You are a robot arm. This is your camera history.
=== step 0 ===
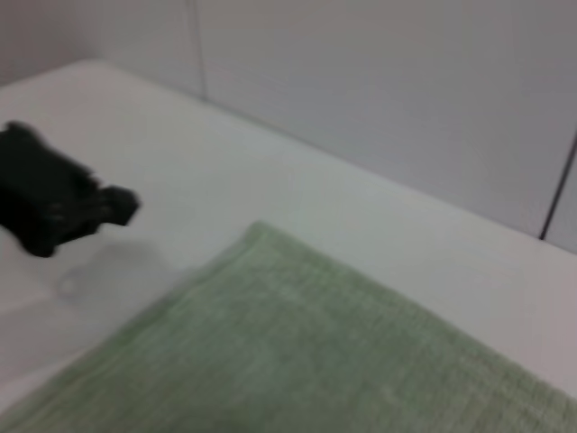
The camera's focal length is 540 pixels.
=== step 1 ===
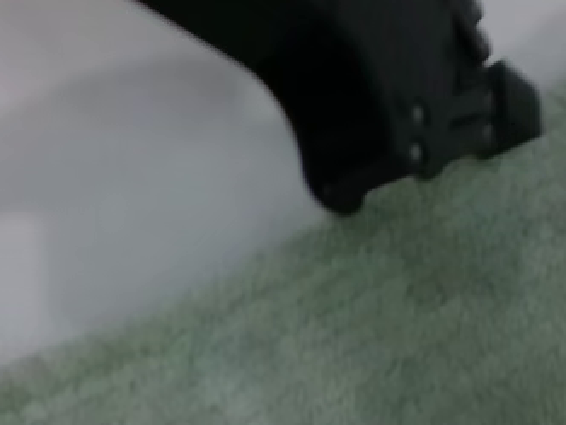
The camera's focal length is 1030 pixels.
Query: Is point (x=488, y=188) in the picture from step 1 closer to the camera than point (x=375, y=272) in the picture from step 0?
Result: Yes.
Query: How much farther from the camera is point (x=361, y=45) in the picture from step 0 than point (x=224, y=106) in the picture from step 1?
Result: 0.125 m.
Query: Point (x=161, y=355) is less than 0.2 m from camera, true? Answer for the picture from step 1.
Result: No.
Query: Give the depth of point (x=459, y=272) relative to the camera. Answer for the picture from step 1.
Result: 0.273 m.
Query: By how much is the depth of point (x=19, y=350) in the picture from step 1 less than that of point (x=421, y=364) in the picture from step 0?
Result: 0.056 m.
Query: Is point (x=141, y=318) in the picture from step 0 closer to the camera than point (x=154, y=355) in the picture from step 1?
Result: No.
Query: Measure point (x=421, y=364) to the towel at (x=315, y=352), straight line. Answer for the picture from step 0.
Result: 0.064 m.
